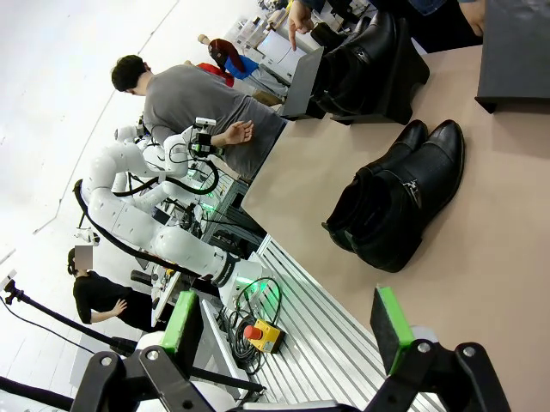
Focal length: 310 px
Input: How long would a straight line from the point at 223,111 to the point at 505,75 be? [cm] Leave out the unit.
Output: 119
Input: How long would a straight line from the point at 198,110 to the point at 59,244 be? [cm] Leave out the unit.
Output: 287
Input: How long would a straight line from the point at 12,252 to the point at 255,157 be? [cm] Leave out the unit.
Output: 276
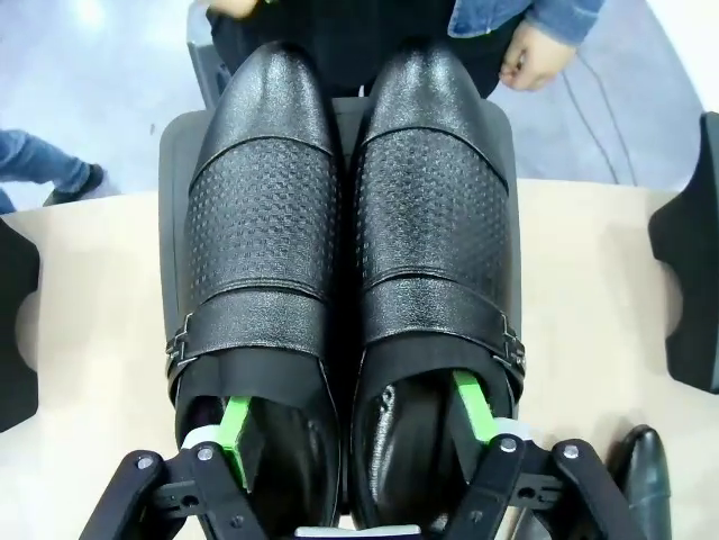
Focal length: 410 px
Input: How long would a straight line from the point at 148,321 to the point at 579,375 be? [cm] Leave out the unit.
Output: 37
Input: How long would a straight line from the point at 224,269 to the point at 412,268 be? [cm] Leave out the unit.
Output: 6
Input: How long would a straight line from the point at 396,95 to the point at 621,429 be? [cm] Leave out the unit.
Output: 34
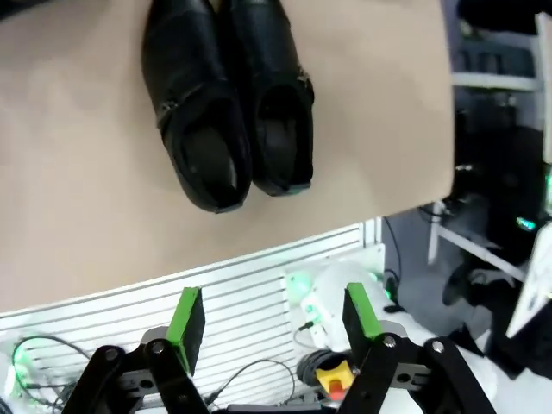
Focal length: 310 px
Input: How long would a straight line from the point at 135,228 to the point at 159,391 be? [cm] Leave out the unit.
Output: 31
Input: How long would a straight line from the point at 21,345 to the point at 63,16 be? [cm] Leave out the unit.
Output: 60
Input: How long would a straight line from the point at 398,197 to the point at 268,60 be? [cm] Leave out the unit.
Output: 32
